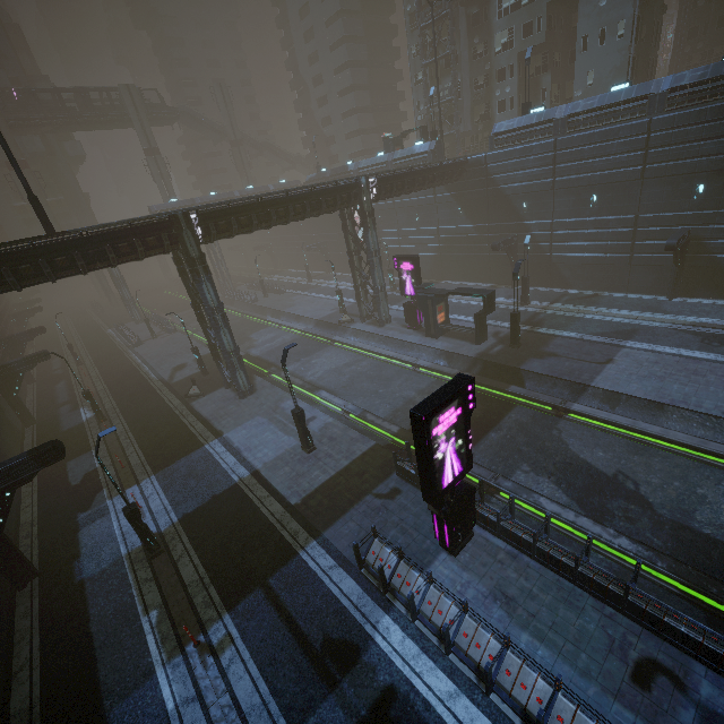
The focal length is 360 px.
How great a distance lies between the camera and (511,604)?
1052 cm

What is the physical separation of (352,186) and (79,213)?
61.1 m

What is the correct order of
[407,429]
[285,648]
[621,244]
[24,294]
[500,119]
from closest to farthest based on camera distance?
[285,648] < [407,429] < [621,244] < [500,119] < [24,294]

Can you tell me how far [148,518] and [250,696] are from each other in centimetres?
953

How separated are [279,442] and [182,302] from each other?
5348 cm

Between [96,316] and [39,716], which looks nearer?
[39,716]

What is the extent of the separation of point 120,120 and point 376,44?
41840mm

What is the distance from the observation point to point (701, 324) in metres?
22.5

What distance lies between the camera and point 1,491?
13234mm

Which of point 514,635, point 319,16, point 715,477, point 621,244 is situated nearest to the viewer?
point 514,635

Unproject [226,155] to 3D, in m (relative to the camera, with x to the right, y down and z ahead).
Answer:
(-27.70, -42.31, 74.19)

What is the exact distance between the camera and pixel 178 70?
220 ft

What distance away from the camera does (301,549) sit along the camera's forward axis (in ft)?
44.2

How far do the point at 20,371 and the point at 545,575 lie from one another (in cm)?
3449

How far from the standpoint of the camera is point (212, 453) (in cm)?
1992

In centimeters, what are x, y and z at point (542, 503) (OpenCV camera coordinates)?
(683, 538, 1371)

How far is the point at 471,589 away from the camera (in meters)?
11.1

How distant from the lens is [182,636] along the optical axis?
11.4m

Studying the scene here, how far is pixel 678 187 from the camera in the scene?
24234 millimetres

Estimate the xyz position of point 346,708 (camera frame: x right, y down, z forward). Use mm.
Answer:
(-384, 8725, 9109)

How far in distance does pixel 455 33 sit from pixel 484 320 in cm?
3823

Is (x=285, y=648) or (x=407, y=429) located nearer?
(x=285, y=648)

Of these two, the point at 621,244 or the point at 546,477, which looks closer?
the point at 546,477
